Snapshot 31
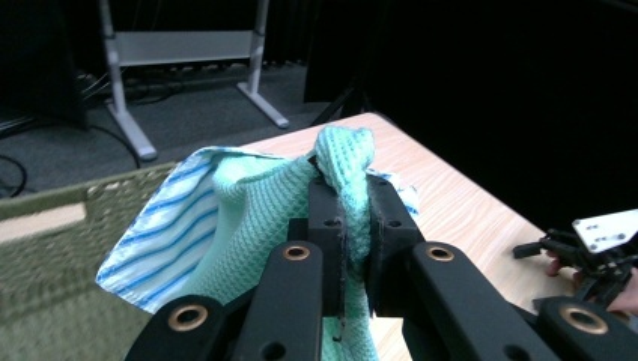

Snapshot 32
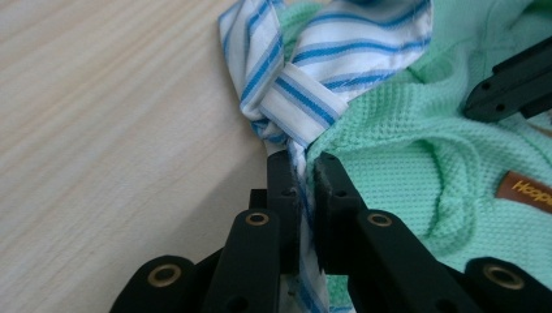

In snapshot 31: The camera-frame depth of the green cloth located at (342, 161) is ten centimetres.
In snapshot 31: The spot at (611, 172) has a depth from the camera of one hundred six centimetres.
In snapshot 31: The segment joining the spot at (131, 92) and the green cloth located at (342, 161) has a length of two hundred two centimetres.
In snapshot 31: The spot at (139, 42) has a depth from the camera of one hundred forty-seven centimetres.
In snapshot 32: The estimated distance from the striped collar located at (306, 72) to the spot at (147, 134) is seven centimetres.
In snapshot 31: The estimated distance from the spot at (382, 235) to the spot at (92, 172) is one hundred fifty-six centimetres.
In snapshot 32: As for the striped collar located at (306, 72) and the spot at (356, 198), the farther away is the striped collar located at (306, 72).
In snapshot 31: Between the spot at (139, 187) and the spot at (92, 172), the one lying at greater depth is the spot at (92, 172).
